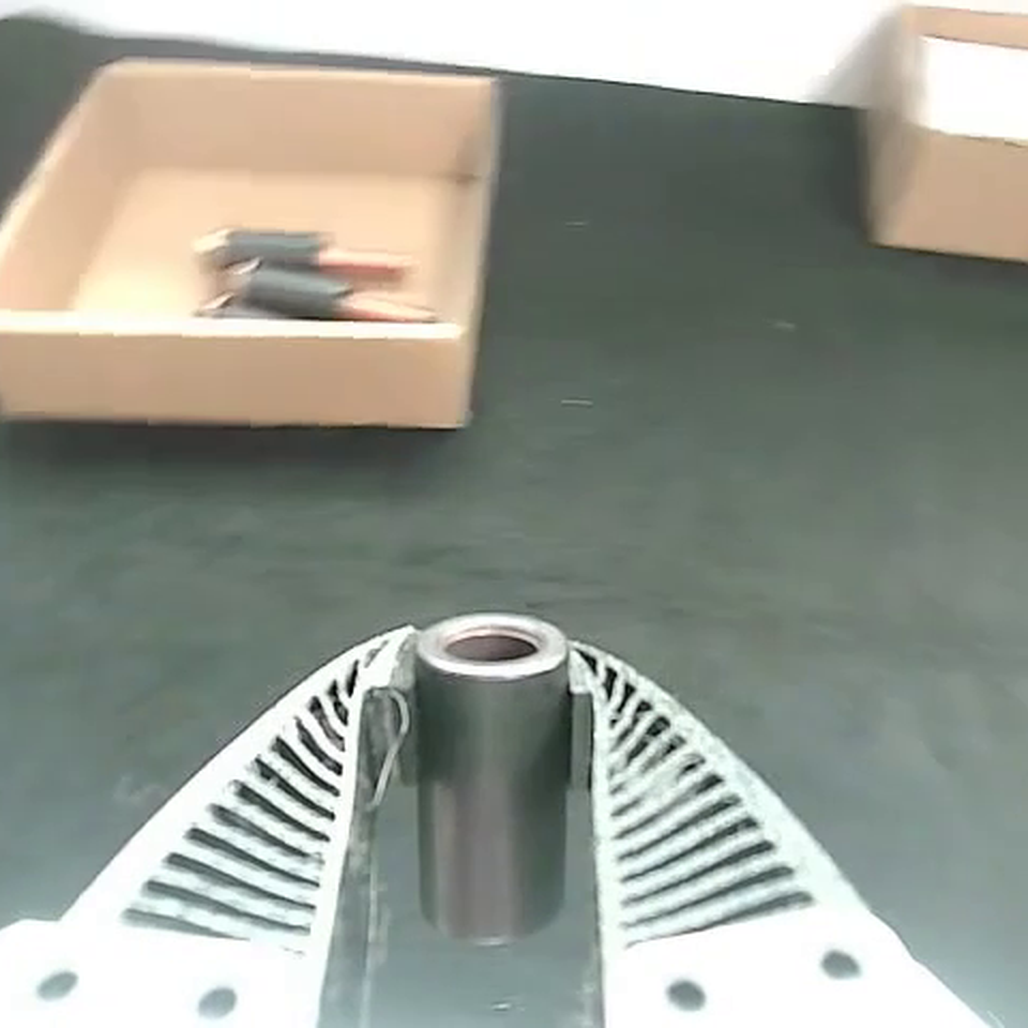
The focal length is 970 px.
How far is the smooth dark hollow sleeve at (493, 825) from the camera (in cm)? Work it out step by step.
Physical span ≈ 4.2 cm
Edge pixels: (493, 613), (493, 943)
Apparent span = 943 - 613 = 330 px
Depth = focal length * physical span / apparent span = 970 * 4.2 / 330 = 12.3 cm
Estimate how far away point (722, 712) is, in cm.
26.6
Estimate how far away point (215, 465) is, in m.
0.33
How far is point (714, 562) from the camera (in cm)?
29.7
